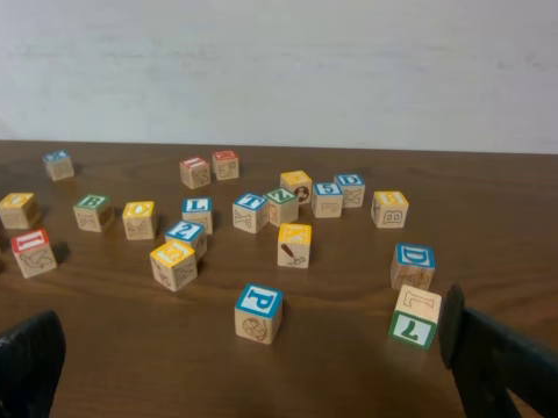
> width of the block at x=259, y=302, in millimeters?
35 millimeters or so.
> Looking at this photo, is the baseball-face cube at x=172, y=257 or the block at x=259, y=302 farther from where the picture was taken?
Farther: the baseball-face cube
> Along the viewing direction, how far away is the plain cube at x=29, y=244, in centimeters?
Estimated at 35.0 centimeters.
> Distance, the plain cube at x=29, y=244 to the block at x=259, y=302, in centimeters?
Looks like 22.6 centimeters.
